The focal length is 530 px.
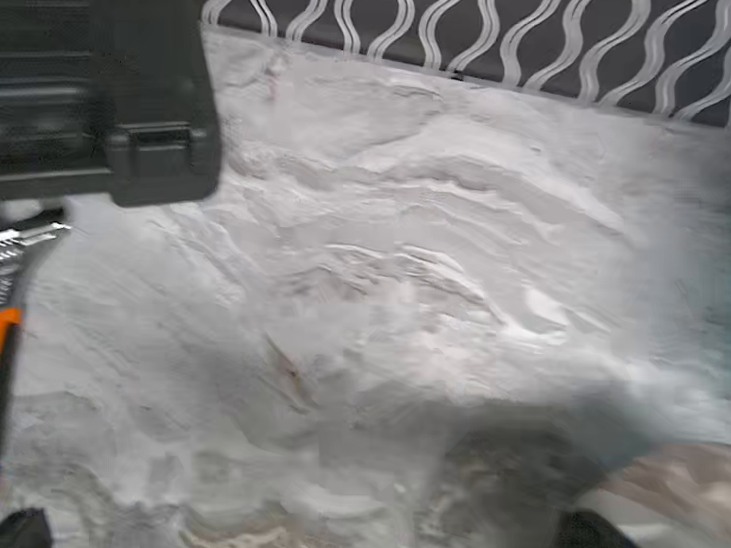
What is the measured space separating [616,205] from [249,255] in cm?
30.1

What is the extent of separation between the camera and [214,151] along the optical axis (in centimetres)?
31.2

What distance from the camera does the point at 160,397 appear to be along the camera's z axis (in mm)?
279

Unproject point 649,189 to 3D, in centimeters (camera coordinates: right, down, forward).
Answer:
(23.4, -6.8, 47.6)

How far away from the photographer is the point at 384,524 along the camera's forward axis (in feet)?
0.906

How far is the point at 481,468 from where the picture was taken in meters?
0.305

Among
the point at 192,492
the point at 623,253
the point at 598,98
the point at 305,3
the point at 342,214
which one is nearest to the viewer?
the point at 192,492

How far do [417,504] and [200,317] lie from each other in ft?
0.505

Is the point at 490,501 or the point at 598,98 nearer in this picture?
the point at 490,501

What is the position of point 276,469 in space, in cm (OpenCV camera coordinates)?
(-4.8, 9.4, 27.6)

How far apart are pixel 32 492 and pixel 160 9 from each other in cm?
29.8

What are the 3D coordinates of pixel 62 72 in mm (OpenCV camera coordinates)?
(-188, -117, 305)

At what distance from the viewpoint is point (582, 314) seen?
382 millimetres

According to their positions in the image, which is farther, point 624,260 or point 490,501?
point 624,260

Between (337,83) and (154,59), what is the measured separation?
0.552ft

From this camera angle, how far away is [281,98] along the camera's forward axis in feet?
1.405

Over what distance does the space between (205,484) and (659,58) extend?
505mm

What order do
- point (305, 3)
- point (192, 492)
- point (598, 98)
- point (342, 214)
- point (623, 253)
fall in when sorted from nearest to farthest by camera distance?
point (192, 492), point (342, 214), point (623, 253), point (305, 3), point (598, 98)

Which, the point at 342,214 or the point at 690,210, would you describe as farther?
the point at 690,210

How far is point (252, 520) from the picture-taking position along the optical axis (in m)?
0.261

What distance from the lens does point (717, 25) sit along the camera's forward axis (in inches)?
19.09

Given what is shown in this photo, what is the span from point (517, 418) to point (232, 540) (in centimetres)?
17.3

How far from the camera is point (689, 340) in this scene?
39.4cm
